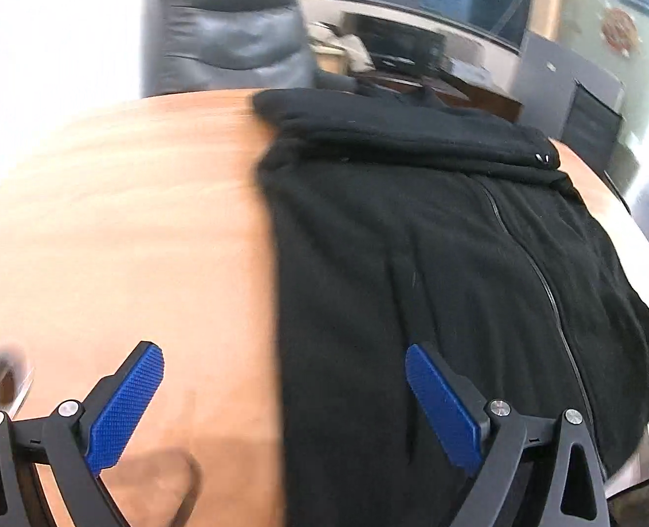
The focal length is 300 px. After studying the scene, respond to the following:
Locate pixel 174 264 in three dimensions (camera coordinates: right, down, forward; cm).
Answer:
(-12.5, 0.1, 23.3)

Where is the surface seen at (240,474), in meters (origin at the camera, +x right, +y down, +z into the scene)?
(-0.045, 0.123, 0.142)

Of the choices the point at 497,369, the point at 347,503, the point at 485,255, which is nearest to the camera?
the point at 347,503

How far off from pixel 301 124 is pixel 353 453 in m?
0.340

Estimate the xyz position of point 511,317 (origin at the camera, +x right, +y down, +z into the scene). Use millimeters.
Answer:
(170, 48, 236)

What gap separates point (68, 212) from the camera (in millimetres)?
256

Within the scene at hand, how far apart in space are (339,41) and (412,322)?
1483 millimetres

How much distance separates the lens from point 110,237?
241 millimetres

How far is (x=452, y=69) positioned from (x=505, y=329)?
6.266 ft

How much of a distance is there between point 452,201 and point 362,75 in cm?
125.5

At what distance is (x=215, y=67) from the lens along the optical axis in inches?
31.77

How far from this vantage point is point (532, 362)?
0.683 ft

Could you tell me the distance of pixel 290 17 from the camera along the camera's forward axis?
34.19 inches

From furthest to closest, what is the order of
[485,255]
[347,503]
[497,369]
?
[485,255], [497,369], [347,503]

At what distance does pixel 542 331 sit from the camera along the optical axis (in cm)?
23.0

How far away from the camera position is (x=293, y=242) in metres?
0.260

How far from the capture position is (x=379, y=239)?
274mm

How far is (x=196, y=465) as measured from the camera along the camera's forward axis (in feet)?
0.458

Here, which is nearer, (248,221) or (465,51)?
(248,221)

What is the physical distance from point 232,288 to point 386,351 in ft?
0.406

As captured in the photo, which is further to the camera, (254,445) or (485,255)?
(485,255)

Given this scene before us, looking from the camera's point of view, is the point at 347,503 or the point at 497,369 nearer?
the point at 347,503

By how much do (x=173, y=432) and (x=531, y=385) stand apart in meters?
0.268
